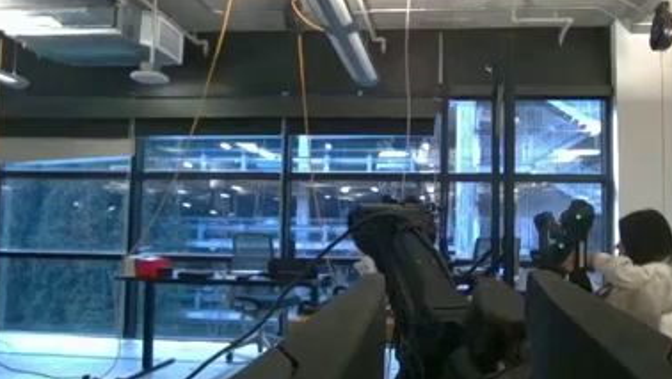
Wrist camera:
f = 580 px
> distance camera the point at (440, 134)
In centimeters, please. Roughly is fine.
496 cm
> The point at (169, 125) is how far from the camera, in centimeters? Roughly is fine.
541 cm
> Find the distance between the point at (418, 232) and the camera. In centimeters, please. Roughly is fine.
75 cm
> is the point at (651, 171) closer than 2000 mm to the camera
no
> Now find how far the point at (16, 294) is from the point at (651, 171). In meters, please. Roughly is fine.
5.59 m
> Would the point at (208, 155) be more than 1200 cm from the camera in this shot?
no
